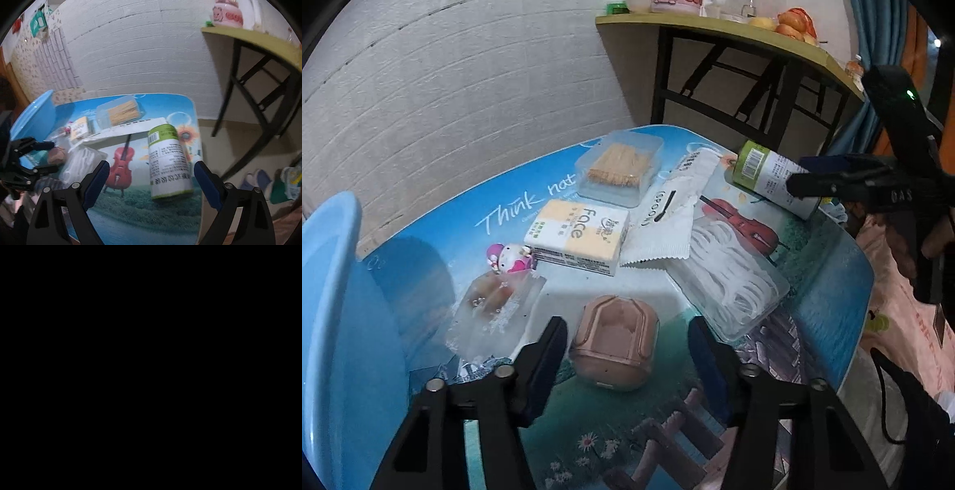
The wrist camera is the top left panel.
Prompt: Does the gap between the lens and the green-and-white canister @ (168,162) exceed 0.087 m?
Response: yes

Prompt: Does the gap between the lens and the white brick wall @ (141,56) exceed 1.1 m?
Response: no

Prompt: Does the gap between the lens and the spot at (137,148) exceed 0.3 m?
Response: no

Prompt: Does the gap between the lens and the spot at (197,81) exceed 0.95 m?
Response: no

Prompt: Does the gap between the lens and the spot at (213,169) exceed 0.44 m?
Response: yes

